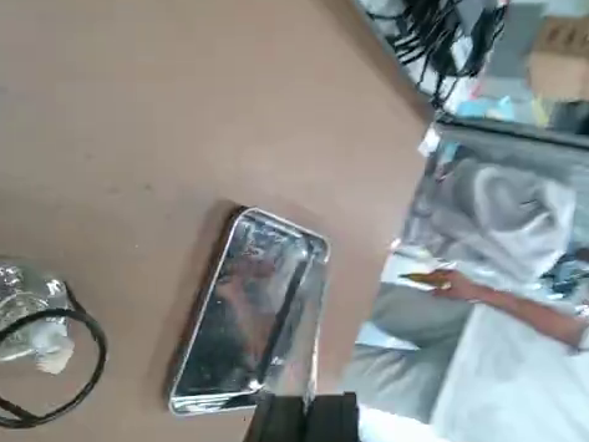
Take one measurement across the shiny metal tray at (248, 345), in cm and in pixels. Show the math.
Real size ≈ 27.2 cm
Edges: (235, 408), (286, 220)
Apparent size = √((286 − 235)² + (408 − 220)²) = 195 px
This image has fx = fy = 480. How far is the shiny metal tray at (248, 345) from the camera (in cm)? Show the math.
Distance from the camera = focal length × real size ÷ apparent size = 480 × 27.2 ÷ 195 = 67.0 cm
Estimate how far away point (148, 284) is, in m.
0.500
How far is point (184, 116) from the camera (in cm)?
47.2
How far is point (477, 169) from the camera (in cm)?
169.0
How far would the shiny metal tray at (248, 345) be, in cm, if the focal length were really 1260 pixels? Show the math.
Distance from the camera = focal length × real size ÷ apparent size = 1260 × 27.2 ÷ 195 = 175.8 cm
